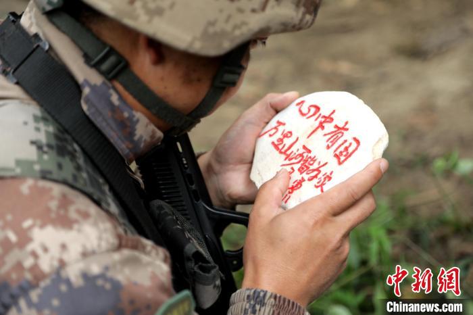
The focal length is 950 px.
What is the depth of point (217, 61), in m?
0.99
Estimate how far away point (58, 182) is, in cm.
89.1
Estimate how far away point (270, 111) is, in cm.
125.1
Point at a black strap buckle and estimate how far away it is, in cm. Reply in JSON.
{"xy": [108, 63], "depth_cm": 95.3}
